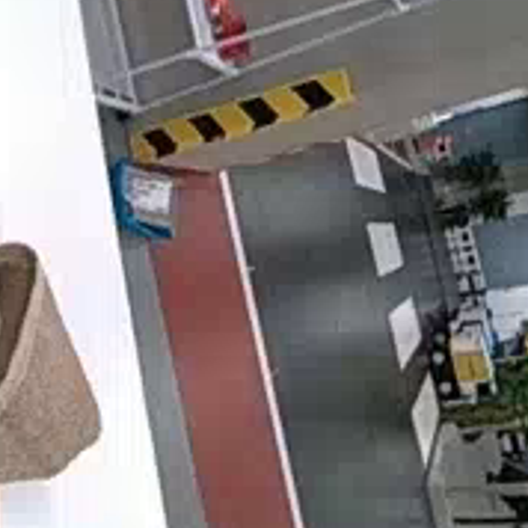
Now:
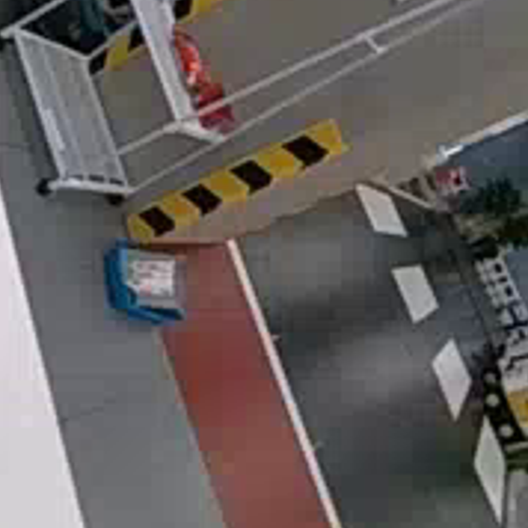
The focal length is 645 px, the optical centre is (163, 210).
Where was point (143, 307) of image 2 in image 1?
[139, 221]
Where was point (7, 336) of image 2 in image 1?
[94, 210]
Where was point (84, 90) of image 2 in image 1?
[106, 5]
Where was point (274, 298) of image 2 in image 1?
[255, 232]
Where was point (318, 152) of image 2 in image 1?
[325, 99]
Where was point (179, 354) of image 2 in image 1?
[164, 271]
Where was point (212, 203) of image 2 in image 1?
[215, 133]
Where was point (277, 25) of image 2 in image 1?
out of view
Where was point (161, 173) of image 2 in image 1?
[171, 97]
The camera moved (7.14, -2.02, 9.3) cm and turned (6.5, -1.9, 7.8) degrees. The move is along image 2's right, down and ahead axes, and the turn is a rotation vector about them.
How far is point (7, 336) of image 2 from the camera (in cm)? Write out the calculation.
In image 1: (94, 210)
Lens distortion: small
With the camera's turn undone = (94, 210) rotated by (-6.5, 1.9, -7.8) degrees = (121, 291)
Parallax in x = 121 - 7 = 114 px
Pixels from centre = 121 - 163 = -42 px
Depth = (focal length * move right - pixels from centre * move ahead) / parallax = (645 * 7.14 - (-42) * 9.3) / 114 = (4605.3 - (-390.6)) / 114 = 4995.9 / 114 = 43.8 cm
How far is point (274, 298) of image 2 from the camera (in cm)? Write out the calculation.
In image 1: (255, 232)
Lens distortion: small
With the camera's turn undone = (255, 232) rotated by (-6.5, 1.9, -7.8) degrees = (285, 292)
Parallax in x = 285 - 274 = 11 px
Pixels from centre = 285 - 163 = 122 px
Depth = (focal length * move right - pixels from centre * move ahead) / parallax = (645 * 7.14 - 122 * 9.3) / 11 = (4605.3 - 1134.6) / 11 = 3470.7 / 11 = 315.5 cm
